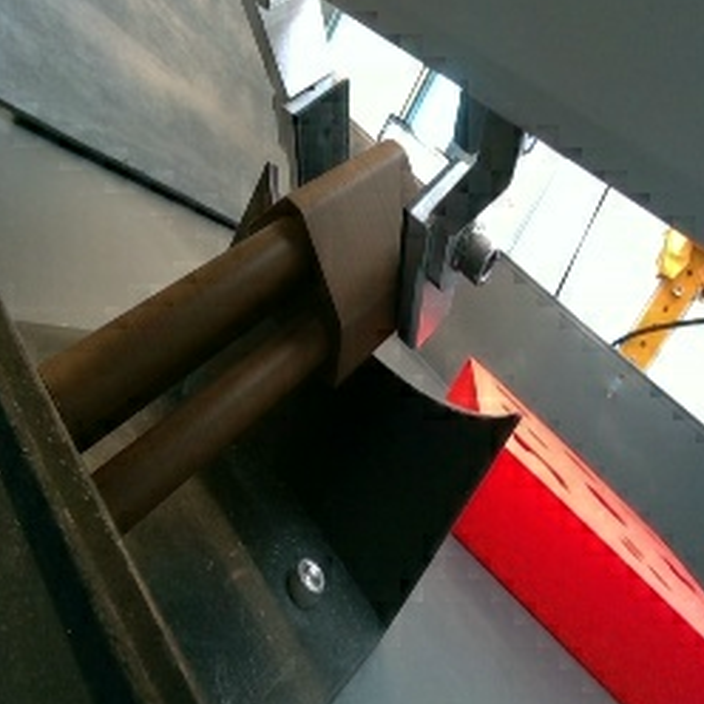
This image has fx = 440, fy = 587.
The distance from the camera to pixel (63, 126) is 271 mm.
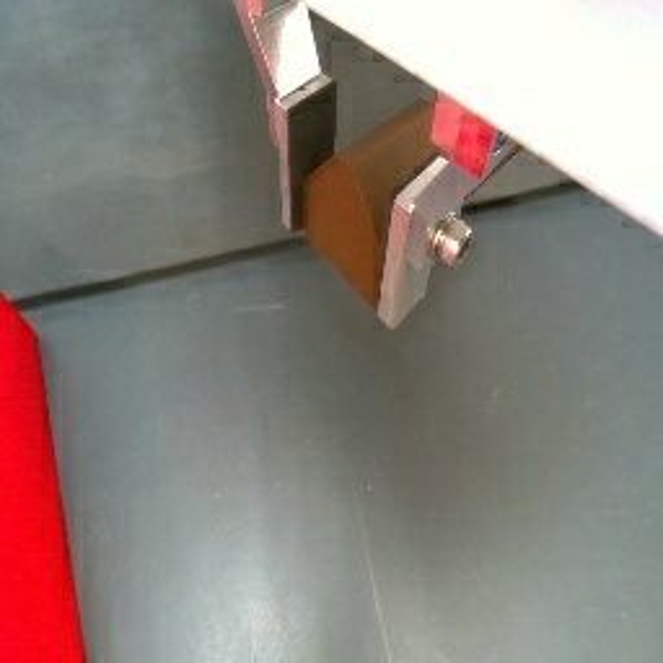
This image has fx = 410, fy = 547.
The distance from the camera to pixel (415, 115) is 144 mm.
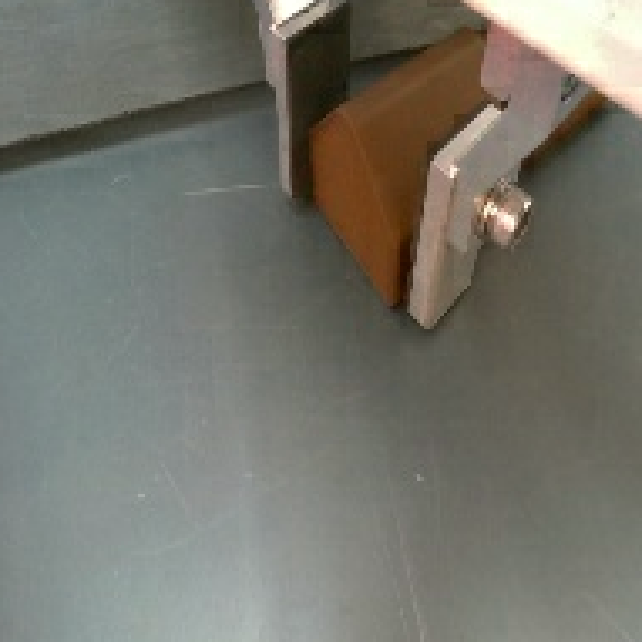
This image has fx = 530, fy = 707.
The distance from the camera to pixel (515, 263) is 147 mm.
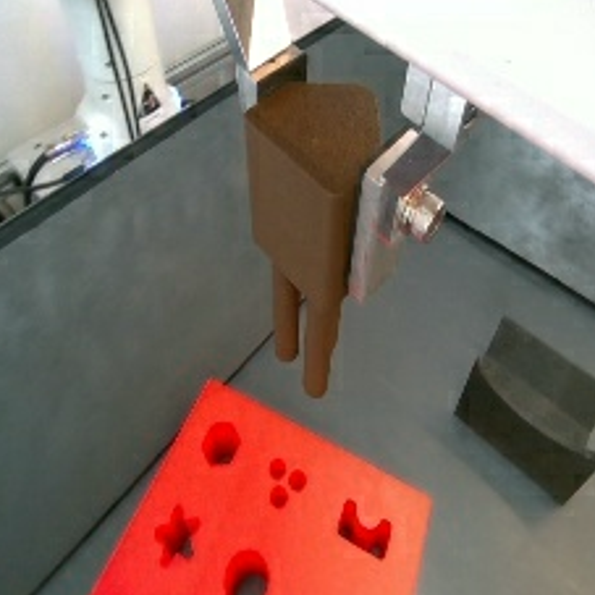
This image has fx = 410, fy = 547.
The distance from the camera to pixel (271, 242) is 139 mm.
